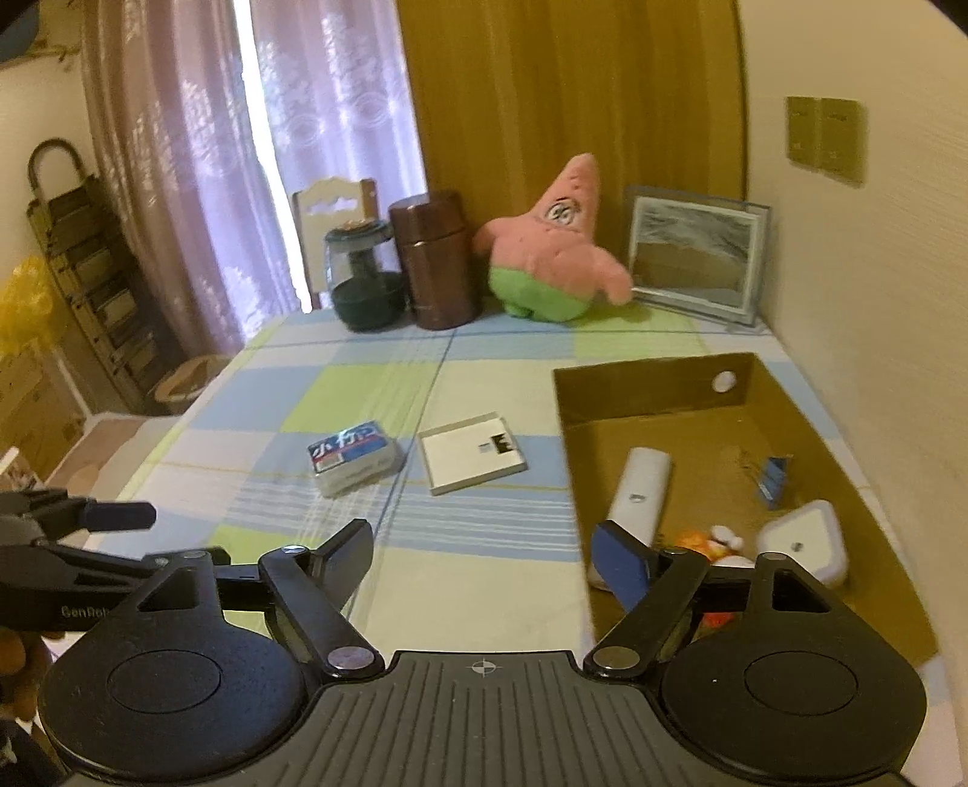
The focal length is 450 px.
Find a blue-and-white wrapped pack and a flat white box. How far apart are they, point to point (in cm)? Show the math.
Blue-and-white wrapped pack: at (354, 462), depth ≈ 40.9 cm
Flat white box: at (471, 459), depth ≈ 42.4 cm
Difference in the image plane ≈ 10.9 cm
Depth difference = 42.4 − 40.9 = 1.5 cm
Straight-line distance = √(difference in the image plane² + depth difference²) = √(10.9² + 1.5²) = 11.0 cm
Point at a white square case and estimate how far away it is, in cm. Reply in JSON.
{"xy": [800, 542], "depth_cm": 23.7}
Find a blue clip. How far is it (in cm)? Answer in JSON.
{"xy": [772, 477], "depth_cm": 30.7}
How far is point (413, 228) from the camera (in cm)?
57.6
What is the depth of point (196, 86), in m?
1.109
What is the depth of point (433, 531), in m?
0.362
